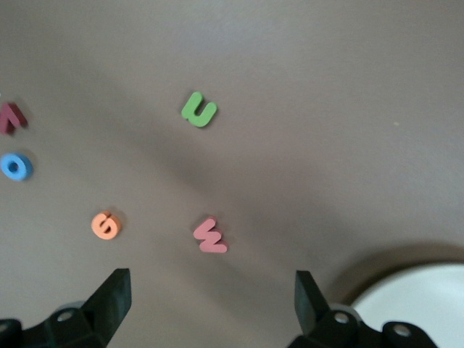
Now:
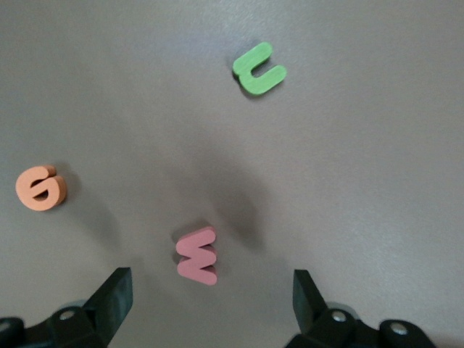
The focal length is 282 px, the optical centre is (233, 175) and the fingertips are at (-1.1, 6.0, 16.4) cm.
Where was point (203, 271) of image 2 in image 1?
[216, 245]
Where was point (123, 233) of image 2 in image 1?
[161, 236]
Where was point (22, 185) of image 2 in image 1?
[95, 227]
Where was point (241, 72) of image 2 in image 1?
[188, 116]
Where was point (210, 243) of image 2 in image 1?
[213, 226]
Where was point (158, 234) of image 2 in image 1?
[181, 230]
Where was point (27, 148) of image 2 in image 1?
[89, 205]
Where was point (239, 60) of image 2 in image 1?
[184, 109]
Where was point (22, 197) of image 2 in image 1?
[97, 233]
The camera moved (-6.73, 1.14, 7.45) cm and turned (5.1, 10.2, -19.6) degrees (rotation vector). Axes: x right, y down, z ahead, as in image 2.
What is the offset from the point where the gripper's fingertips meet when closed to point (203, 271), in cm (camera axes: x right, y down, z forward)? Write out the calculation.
In image 1: (216, 245)
Lens distortion: small
With the camera's turn undone = (216, 245) rotated by (-5.1, -10.2, 19.6) degrees = (136, 256)
Parallax in x = 136 - 203 = -67 px
Pixels from centre = 136 - 233 = -97 px
Depth = (focal length × move right - pixels from centre × move ahead) / parallax = (282 × (-6.73) - (-97) × 7.45) / (-67) = (-1897.86 - (-722.65)) / (-67) = -1175.21 / (-67) = 17.5 cm
Right of the camera = (x - centre x) × depth / focal length = (203 - 233) × 17.5 / 282 = -1.9 cm
Down from the camera = (y - centre y) × depth / focal length = (271 - 175) × 17.5 / 282 = 6.0 cm
From the fingertips = (right, down, depth) - fingertips = (-1.9, 6.0, 17.5) - (-1.1, 6.0, 16.4) = (-0.8, 0.0, 1.1) cm
Between the fingers? maybe
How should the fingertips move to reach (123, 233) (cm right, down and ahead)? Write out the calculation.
In image 1: (161, 236)
Lens distortion: small
With the camera's turn undone = (161, 236) rotated by (-5.1, -10.2, 19.6) degrees = (80, 228)
Parallax in x = 80 - 123 = -43 px
Pixels from centre = 80 - 233 = -153 px
Depth = (focal length × move right - pixels from centre × move ahead) / parallax = (282 × (-6.73) - (-153) × 7.45) / (-43) = (-1897.86 - (-1139.85)) / (-43) = -758.01 / (-43) = 17.6 cm
Right of the camera = (x - centre x) × depth / focal length = (123 - 233) × 17.6 / 282 = -6.9 cm
Down from the camera = (y - centre y) × depth / focal length = (233 - 175) × 17.6 / 282 = 3.6 cm
From the fingertips = (right, down, depth) - fingertips = (-6.9, 3.6, 17.6) - (-1.1, 6.0, 16.4) = (-5.8, -2.4, 1.2) cm
Between the fingers? no
